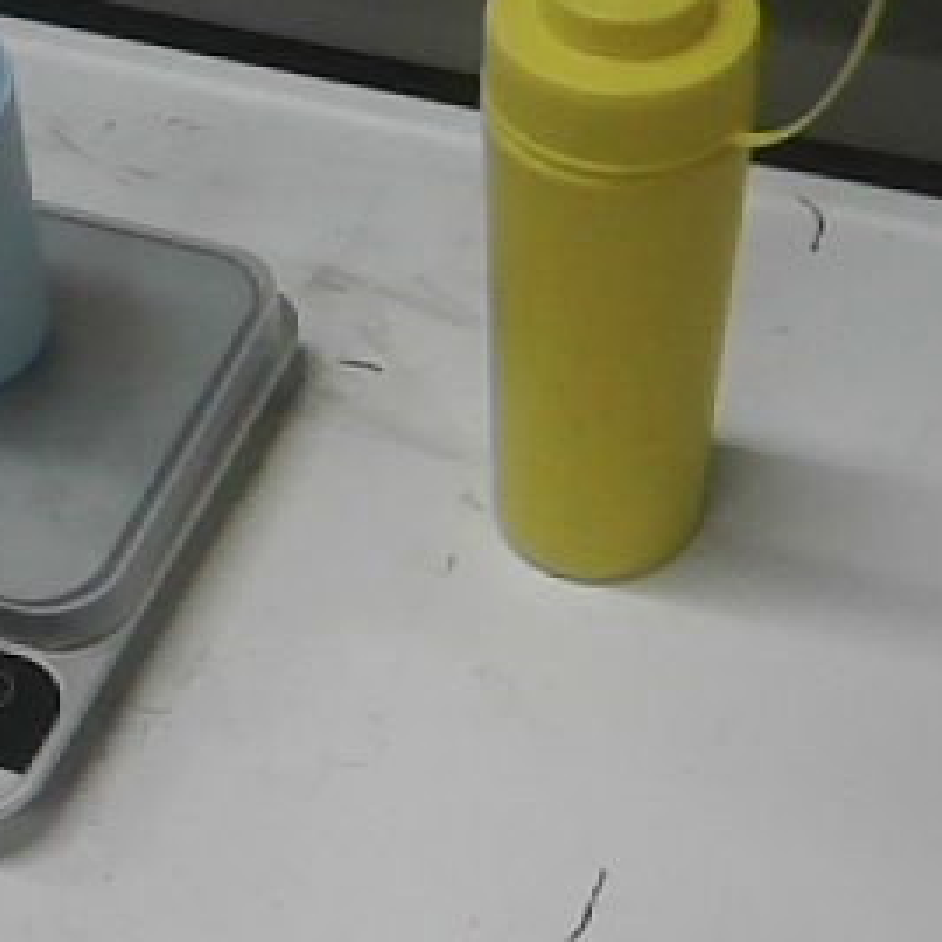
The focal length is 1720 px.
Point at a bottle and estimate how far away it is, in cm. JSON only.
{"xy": [625, 29], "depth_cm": 36.3}
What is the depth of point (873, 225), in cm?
58.7
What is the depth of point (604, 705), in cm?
47.2
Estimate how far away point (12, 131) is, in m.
0.430
